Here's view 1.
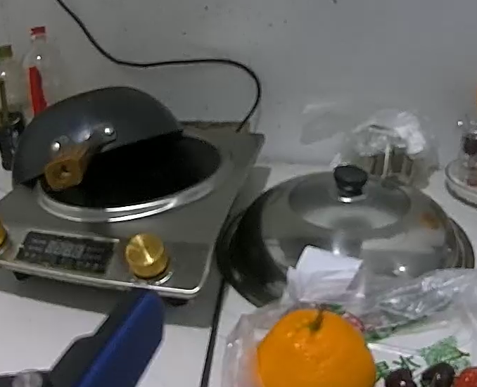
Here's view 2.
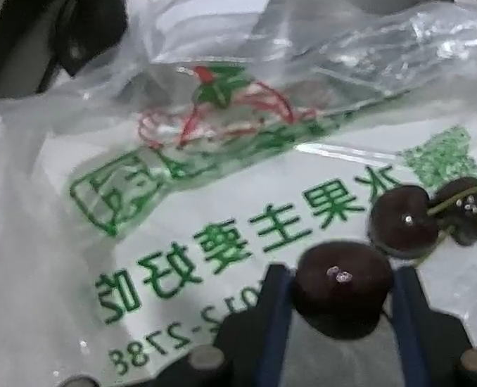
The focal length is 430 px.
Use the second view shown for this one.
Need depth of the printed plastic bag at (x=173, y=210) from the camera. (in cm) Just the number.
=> 18.9
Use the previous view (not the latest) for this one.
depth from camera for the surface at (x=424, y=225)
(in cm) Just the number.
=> 46.7
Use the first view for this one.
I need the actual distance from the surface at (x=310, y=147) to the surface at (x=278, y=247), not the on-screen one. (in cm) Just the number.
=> 35.4
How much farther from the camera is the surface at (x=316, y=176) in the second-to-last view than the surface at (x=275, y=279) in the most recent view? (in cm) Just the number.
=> 47.0
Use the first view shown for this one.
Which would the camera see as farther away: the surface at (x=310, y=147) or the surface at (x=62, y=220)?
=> surface at (x=310, y=147)
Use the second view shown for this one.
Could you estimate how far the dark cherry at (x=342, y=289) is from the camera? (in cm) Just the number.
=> 10.7
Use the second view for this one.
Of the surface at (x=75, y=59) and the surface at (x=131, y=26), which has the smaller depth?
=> surface at (x=131, y=26)
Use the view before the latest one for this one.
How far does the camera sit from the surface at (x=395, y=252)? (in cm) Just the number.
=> 44.3
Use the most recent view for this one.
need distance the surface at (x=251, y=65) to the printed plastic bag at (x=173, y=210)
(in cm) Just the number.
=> 7.1
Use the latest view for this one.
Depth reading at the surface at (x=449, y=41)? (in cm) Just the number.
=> 17.6
